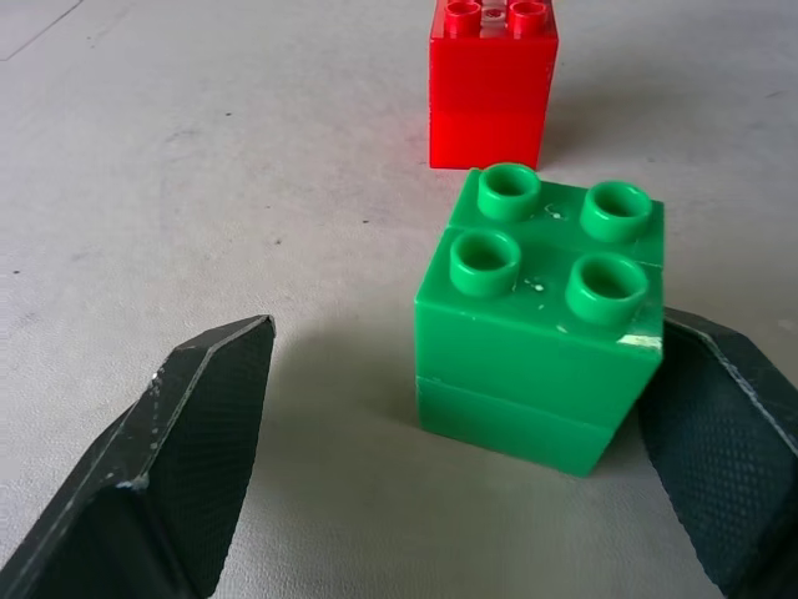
The green cube at [538, 325] is roughly 34 mm across.
Physically, the green cube at [538, 325] is about 49 mm in length.
